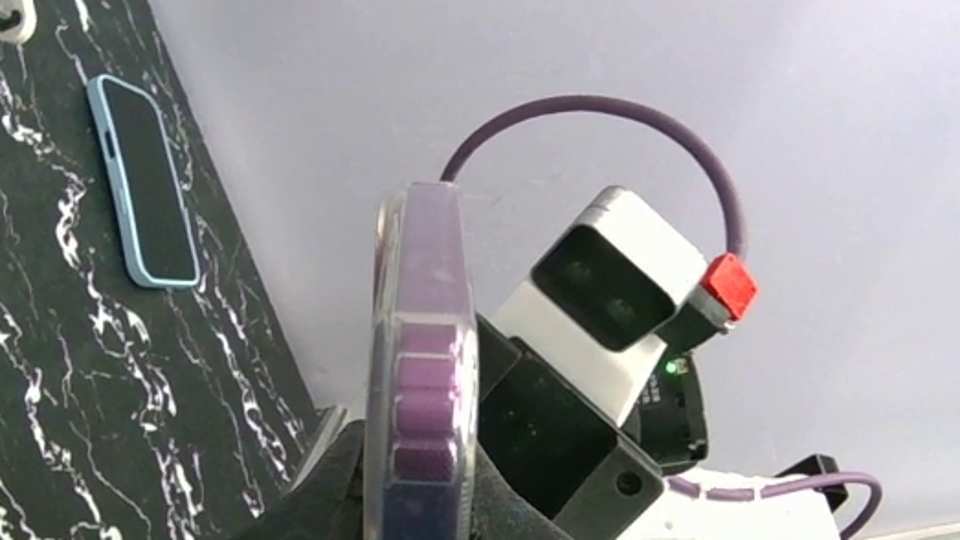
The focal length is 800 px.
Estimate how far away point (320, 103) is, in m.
0.72
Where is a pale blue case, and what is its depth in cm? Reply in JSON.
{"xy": [140, 276], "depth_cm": 53.9}
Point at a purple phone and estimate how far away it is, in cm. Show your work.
Location: (421, 406)
Opposite edges: (363, 477), (472, 480)
Size in the image = √((472 − 363)² + (480 − 477)²) = 109 px
Actual size ≈ 1.2 cm
Depth = focal length × actual size / size in the image = 800 × 1.2 / 109 = 8.8 cm
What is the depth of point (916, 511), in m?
0.79
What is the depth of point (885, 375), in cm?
73.6
